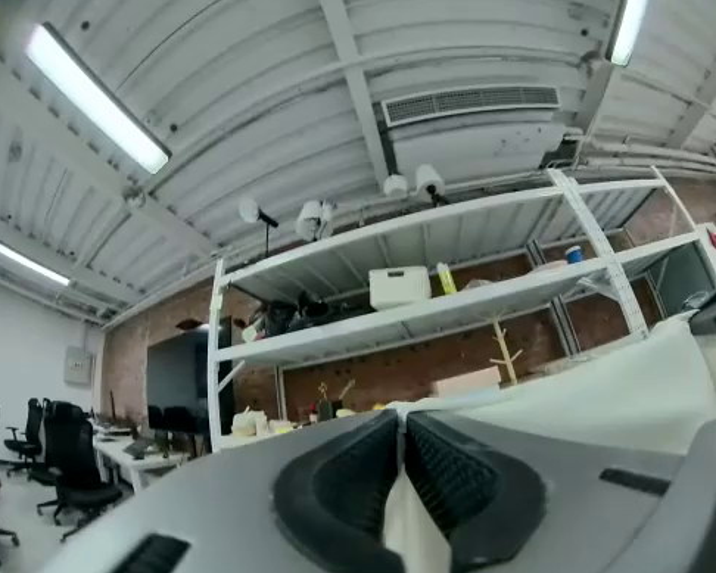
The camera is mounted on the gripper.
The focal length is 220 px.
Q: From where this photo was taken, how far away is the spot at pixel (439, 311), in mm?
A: about 791 millimeters
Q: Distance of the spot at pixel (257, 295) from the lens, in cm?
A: about 145.0 centimeters
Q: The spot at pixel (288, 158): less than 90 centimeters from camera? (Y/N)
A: N
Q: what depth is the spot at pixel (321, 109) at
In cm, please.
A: about 134.8 centimeters
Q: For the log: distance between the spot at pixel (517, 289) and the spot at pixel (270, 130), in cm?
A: about 183.9 centimeters
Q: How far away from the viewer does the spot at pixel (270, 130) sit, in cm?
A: about 143.2 centimeters
